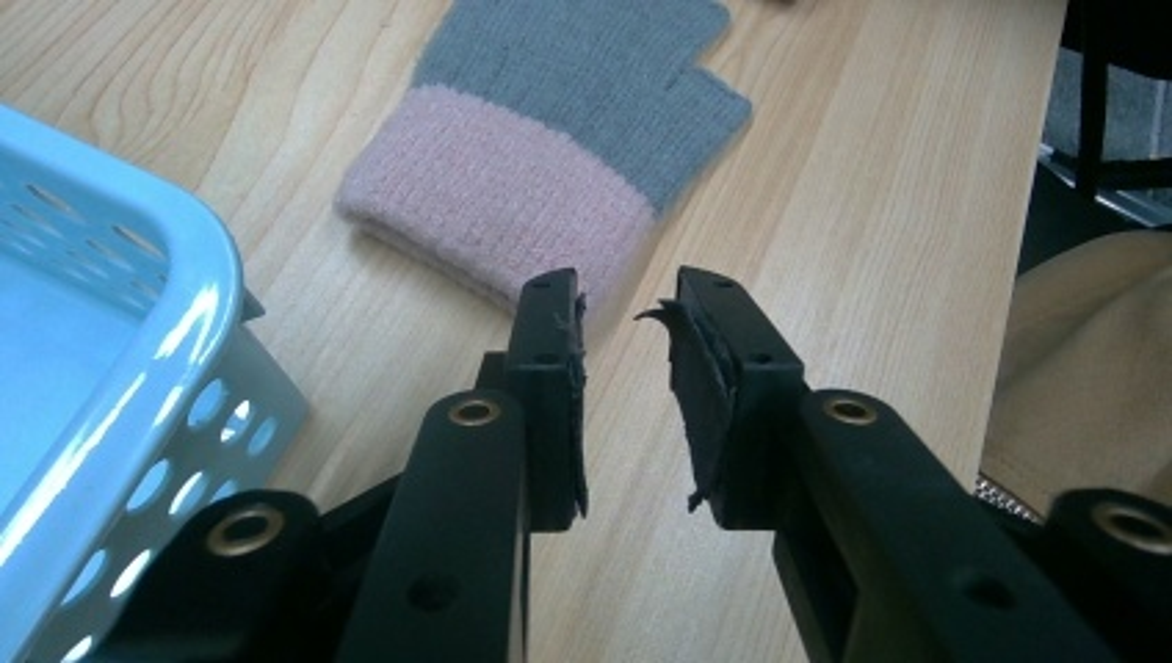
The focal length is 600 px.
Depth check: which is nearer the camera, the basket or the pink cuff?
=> the basket
